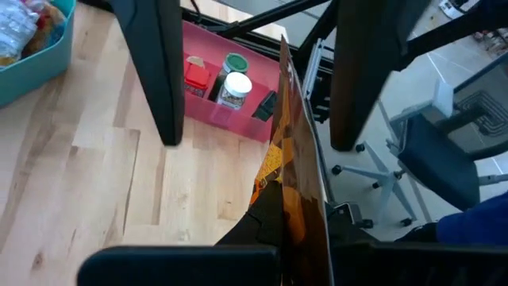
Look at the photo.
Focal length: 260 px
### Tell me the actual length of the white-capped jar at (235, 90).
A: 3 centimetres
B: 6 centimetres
B

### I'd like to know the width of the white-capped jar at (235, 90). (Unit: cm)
4 centimetres

